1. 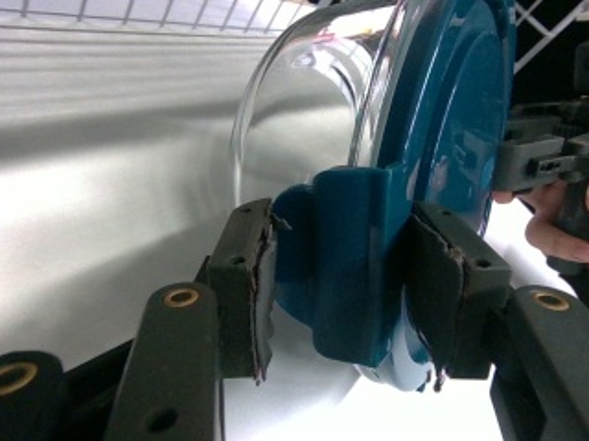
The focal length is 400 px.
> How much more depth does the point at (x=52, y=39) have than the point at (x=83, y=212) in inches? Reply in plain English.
My estimate is 1.6 inches.
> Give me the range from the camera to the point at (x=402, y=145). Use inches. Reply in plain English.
3.8 inches or so.
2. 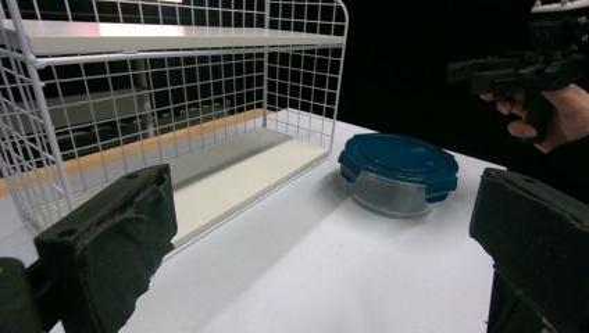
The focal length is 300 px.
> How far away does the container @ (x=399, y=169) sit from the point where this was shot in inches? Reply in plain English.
Roughly 15.1 inches from the viewpoint.
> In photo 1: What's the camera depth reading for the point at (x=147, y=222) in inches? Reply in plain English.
6.3 inches or so.
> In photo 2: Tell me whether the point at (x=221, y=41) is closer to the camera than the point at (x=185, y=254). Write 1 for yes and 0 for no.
1
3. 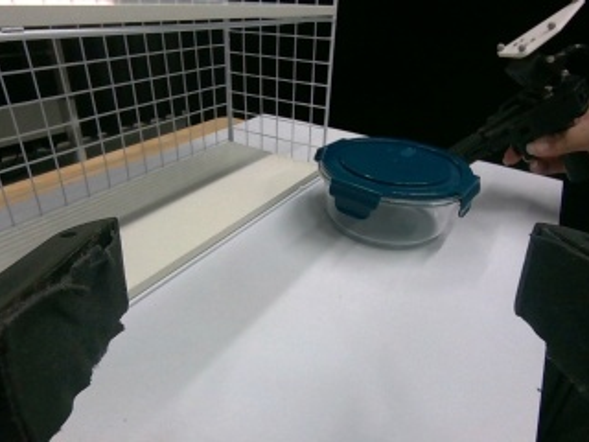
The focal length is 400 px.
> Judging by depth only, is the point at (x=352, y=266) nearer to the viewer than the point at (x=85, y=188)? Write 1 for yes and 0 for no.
1
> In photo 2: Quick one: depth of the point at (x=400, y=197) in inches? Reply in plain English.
The point at (x=400, y=197) sits about 15.0 inches away.
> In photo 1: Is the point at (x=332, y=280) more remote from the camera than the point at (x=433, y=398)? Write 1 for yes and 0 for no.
0
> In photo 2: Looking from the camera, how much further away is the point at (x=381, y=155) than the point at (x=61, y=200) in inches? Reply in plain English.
Roughly 3.0 inches farther from the camera.
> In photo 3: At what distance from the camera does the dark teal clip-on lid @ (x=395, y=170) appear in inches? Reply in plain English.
Roughly 15.2 inches from the viewpoint.
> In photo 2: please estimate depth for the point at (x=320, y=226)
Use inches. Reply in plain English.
14.2 inches, roughly.
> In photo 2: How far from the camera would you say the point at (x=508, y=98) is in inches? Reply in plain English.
It's 15.4 inches away.
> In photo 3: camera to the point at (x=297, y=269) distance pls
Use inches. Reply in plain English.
I'd estimate 13.8 inches.
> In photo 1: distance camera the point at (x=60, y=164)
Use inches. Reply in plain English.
I'd say 6.0 inches.
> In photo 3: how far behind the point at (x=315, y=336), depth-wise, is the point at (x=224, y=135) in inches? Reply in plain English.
That's about 14.1 inches.
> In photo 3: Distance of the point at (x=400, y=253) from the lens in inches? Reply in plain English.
Somewhere near 15.1 inches.
